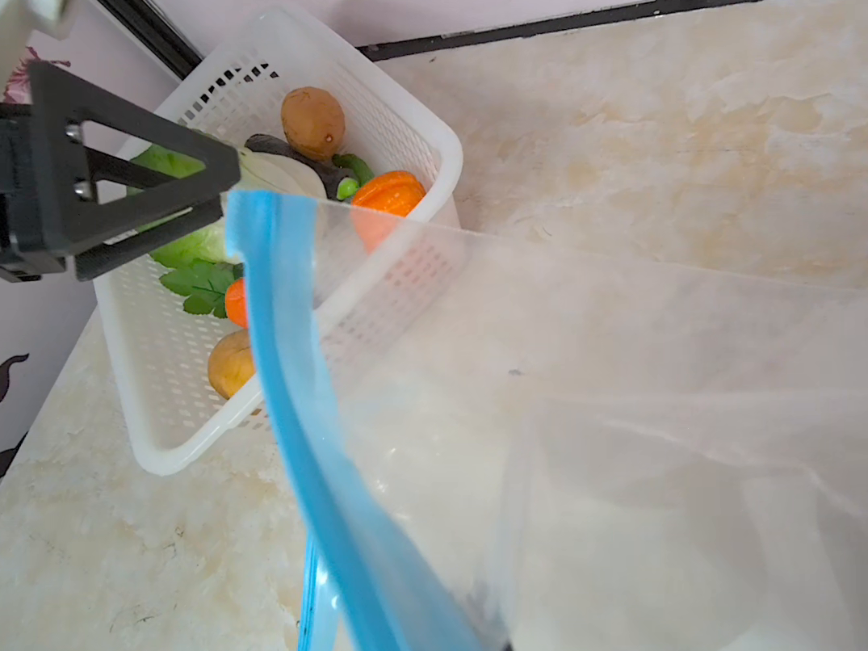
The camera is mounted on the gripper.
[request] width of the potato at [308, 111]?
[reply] 5.6 cm
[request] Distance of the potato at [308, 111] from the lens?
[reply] 47.3 cm
